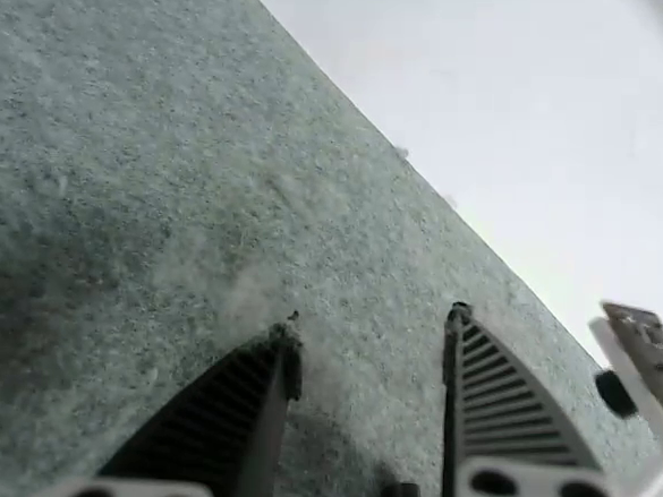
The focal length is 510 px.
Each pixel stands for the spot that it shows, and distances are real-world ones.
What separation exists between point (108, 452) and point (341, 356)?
126 millimetres

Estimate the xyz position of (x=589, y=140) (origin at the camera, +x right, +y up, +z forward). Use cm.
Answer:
(19.9, 8.3, 39.8)

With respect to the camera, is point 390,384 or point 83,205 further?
point 390,384

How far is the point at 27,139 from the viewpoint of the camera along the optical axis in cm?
21.5

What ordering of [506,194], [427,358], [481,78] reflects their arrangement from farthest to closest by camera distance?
[506,194] → [481,78] → [427,358]

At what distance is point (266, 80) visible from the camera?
1.202 feet

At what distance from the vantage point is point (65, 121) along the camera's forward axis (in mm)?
233

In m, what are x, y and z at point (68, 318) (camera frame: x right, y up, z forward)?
(-0.095, -0.025, 0.186)

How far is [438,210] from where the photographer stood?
1.430 ft

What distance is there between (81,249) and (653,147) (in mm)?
392

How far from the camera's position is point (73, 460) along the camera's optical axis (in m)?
0.162

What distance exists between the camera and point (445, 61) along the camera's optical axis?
0.405 metres

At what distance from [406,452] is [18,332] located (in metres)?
0.185

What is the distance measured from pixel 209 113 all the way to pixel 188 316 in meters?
0.138

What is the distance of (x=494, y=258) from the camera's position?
0.457 m

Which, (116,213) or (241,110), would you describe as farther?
(241,110)

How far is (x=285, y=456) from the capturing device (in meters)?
0.214

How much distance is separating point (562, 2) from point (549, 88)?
59mm

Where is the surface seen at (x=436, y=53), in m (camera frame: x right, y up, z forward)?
(0.082, 0.152, 0.405)

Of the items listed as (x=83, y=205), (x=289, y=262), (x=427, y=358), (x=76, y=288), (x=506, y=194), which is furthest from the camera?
(x=506, y=194)

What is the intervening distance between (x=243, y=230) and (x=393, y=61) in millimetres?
227

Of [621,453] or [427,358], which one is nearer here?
[427,358]

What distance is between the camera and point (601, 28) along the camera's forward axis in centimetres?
36.2
